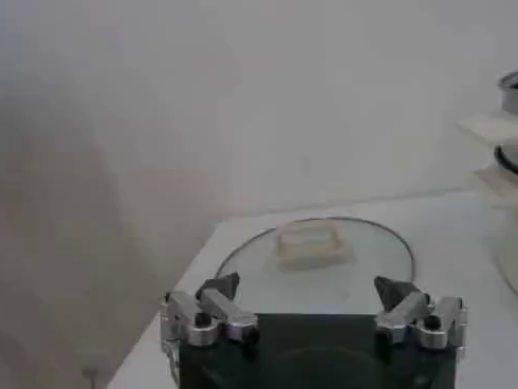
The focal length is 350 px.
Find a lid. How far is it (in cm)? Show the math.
Position in the image: (308, 266)
Endpoints: (222, 265), (413, 265)
Apparent size = 413 − 222 = 191 px
True size ≈ 29.0 cm
Depth = focal length × true size / apparent size = 350 × 29.0 / 191 = 53.1 cm
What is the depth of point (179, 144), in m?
0.682
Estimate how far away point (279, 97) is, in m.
0.615
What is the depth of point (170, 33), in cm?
59.9
